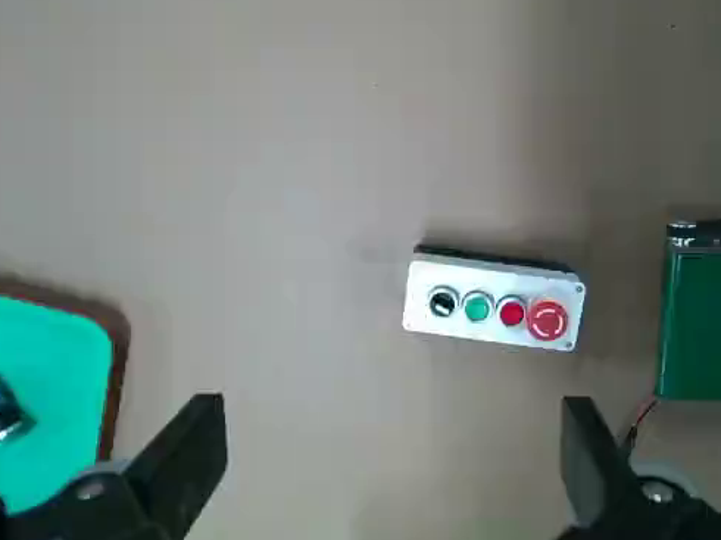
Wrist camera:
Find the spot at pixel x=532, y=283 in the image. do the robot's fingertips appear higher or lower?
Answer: In the image, the robot's fingertips appear lower than the spot at pixel x=532, y=283.
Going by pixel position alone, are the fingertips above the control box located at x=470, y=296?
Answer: No.
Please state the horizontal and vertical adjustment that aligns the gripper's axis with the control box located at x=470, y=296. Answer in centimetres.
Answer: The gripper should go 4.2cm right and 7.1cm down.
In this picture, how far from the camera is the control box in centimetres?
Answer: I'd estimate 54.3cm.
